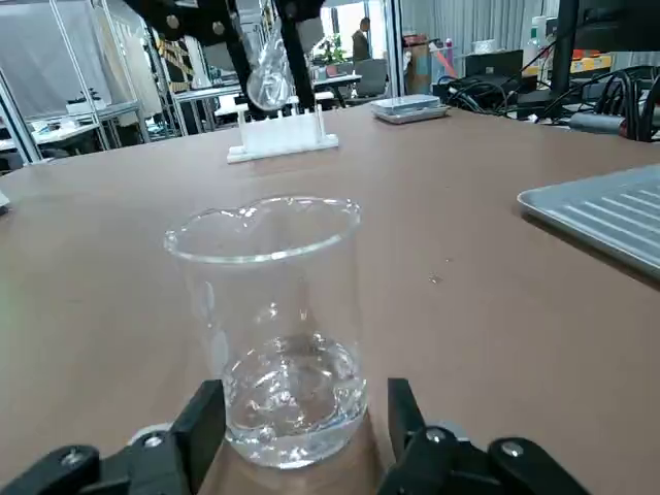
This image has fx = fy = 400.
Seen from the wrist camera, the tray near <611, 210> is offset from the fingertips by 251 mm right.
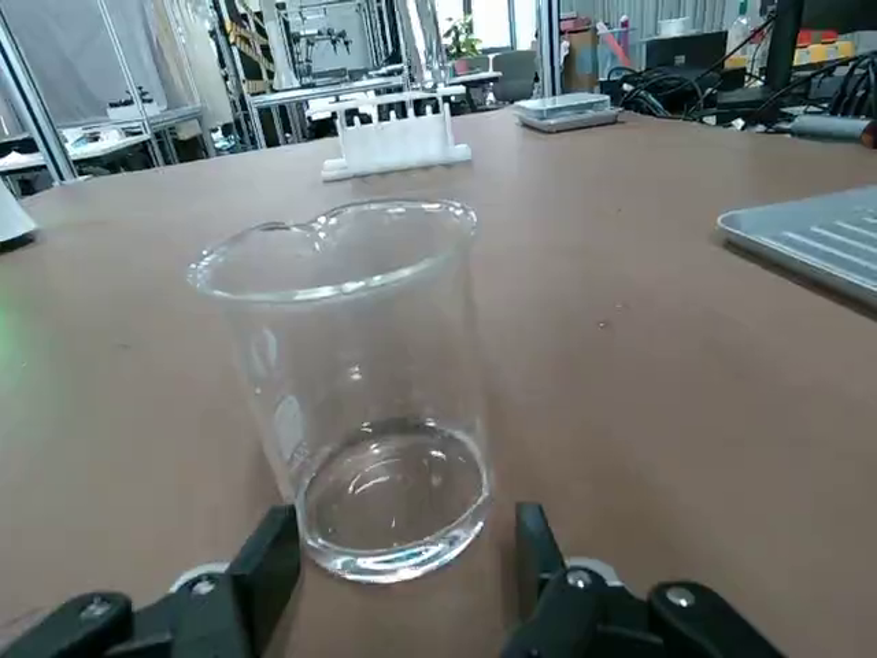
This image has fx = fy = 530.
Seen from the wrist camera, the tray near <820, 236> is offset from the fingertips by 255 mm right.
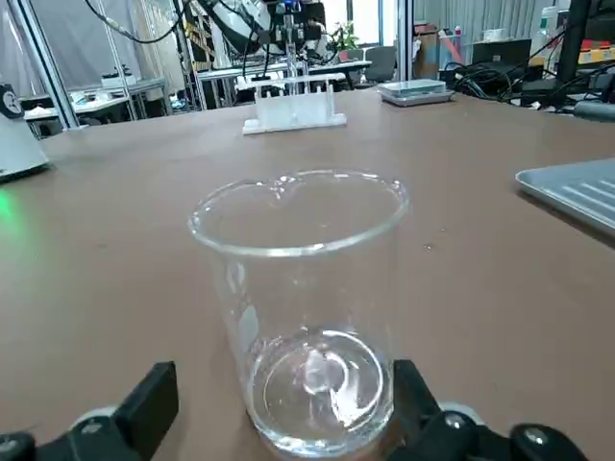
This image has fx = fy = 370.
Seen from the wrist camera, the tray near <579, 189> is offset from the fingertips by 260 mm right.
